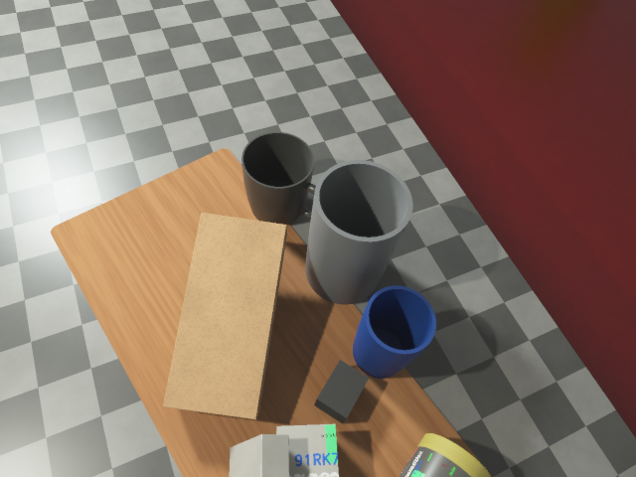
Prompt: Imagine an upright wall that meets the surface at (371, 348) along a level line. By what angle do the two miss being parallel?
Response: Approx. 1 degree.

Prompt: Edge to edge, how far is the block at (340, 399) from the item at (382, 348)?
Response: Approx. 1.0 cm.

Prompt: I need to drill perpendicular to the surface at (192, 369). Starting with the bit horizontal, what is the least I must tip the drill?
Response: Approx. 71 degrees.

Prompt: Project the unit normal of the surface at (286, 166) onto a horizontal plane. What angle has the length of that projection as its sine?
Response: Approx. 84 degrees.

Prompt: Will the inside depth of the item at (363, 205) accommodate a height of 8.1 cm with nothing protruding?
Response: Yep.

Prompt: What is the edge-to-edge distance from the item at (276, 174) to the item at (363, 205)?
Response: Approx. 1.0 cm.

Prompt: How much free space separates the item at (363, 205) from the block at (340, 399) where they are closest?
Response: Approx. 7.4 cm.

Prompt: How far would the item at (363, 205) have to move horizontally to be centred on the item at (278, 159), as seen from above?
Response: Approx. 12.4 cm.

